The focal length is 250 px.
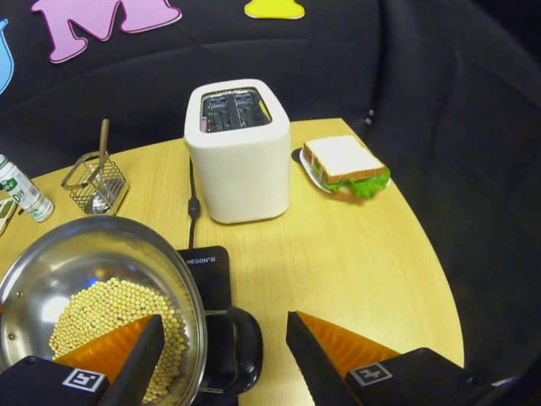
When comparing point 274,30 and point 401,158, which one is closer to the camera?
point 274,30

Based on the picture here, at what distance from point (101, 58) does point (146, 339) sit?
2.341ft

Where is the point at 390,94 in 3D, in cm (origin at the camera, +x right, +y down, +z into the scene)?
(42.0, -40.4, 68.6)

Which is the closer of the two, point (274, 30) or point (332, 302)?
point (332, 302)

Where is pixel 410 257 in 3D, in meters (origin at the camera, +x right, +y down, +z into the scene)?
(0.196, 0.079, 0.292)

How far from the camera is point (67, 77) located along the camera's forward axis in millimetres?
419

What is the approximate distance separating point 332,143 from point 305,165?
6.4 cm

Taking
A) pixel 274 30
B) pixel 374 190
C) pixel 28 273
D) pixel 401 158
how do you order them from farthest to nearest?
1. pixel 401 158
2. pixel 274 30
3. pixel 374 190
4. pixel 28 273

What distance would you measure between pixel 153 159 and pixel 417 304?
58.6 centimetres

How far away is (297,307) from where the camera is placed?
0.855 feet

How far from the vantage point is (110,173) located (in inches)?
15.53

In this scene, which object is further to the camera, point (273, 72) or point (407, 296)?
point (273, 72)

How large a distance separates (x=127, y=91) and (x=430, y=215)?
3.419 ft

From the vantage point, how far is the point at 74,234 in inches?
8.20

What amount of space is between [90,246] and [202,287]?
139mm

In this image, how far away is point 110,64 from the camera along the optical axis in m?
0.45

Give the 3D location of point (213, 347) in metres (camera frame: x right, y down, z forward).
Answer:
(-0.046, 0.153, 0.190)

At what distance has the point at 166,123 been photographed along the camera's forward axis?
0.65 m

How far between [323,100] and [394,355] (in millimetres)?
776

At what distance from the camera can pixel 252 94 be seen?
1.115ft

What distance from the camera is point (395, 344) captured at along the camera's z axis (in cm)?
21.2

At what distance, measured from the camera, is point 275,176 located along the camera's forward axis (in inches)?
11.48

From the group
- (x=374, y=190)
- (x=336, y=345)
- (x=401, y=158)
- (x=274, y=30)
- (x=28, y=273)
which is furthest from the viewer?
(x=401, y=158)
